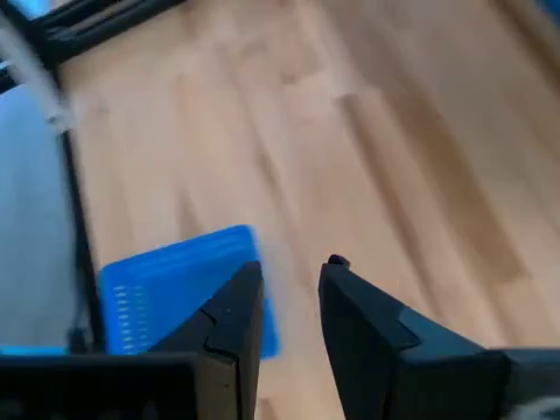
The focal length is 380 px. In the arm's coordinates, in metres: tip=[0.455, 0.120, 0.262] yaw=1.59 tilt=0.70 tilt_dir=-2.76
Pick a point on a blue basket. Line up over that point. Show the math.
Blue basket: at (158, 285)
Going straight down, the gripper lands at: (349, 308)
Error right in the image ≈ -0.191 m
Error up in the image ≈ 0.023 m
Image right, in the arm's axes = (cos(yaw), sin(yaw)) = (cos(1.59), sin(1.59)) = (-0.019, 1.000)
Image up, in the arm's axes = (-sin(yaw), cos(yaw)) = (-1.000, -0.019)
Move = error right × image right + error up × image up = -0.191 × (-0.019, 1.000) + 0.023 × (-1.000, -0.019) = (-0.019, -0.191) m
Target = tip + move = (0.455, 0.120) + (-0.019, -0.191) = (0.436, -0.071) m
Length of the move = √((-0.019)² + (-0.191)²) = 0.192 m
Lined up to begin with (within 0.02 m)? 0.192 ≥ 0.02, so no
